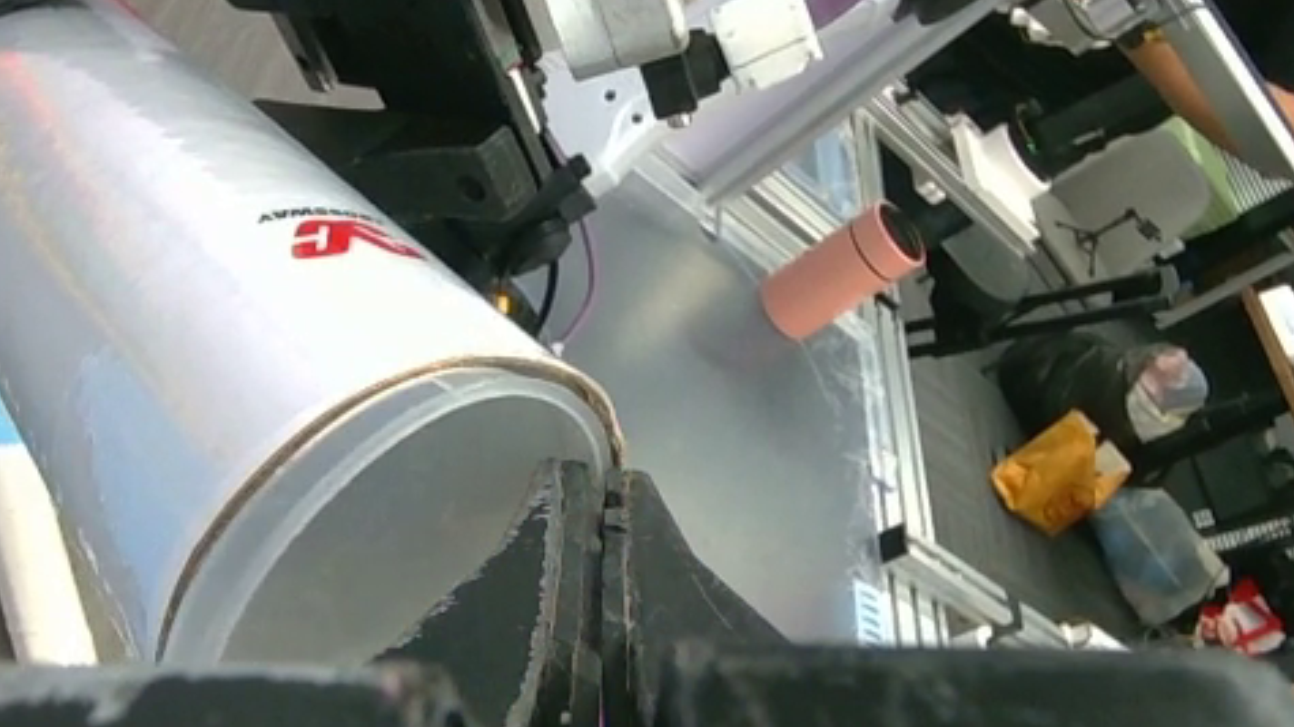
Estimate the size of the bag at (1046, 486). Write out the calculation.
Actual span ≈ 33.5 cm
Endpoints: (1015, 511), (1104, 444)
Apparent span = √((1104 − 1015)² + (511 − 444)²) = 111 px
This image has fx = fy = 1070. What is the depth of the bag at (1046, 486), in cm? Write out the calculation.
Depth = focal length × actual span ÷ apparent span = 1070 × 33.5 ÷ 111 = 322.9 cm
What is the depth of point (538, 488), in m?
0.126
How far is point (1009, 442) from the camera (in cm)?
352.9
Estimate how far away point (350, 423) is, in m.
0.117
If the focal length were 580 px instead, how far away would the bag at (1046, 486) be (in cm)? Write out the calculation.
Depth = focal length × actual span ÷ apparent span = 580 × 33.5 ÷ 111 = 175.0 cm
